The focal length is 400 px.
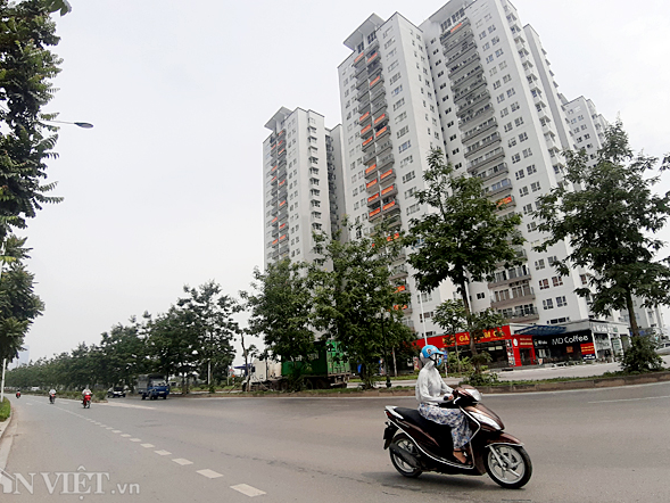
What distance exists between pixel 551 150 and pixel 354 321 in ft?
153

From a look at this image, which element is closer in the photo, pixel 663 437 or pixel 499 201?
pixel 663 437

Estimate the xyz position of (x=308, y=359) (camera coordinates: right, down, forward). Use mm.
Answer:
(-2038, 8376, 30942)

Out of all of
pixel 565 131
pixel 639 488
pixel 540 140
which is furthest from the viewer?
pixel 565 131

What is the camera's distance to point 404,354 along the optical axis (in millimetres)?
42153

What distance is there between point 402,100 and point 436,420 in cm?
6738

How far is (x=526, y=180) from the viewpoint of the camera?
181 feet

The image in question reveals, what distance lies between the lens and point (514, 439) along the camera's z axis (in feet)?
14.4

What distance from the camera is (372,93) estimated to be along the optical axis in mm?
71611

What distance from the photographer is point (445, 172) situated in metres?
18.4

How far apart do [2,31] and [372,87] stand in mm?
70567

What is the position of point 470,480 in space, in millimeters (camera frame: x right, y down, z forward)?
(1676, 2837, 4945)

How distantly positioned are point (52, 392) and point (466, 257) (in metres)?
46.1

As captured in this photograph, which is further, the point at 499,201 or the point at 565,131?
the point at 565,131

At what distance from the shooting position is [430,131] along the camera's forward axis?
65376 millimetres

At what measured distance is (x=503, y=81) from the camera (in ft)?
199

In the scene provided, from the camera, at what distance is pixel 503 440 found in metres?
4.44

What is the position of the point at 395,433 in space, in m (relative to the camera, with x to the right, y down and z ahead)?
(0.82, 2.45, 5.38)

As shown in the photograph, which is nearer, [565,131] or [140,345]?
[140,345]

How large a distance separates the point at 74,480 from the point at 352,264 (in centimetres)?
1938

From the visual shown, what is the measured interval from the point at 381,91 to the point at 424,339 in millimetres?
43458

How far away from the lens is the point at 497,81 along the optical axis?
2415 inches

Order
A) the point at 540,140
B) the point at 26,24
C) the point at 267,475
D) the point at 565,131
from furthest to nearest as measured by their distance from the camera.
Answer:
1. the point at 565,131
2. the point at 540,140
3. the point at 26,24
4. the point at 267,475
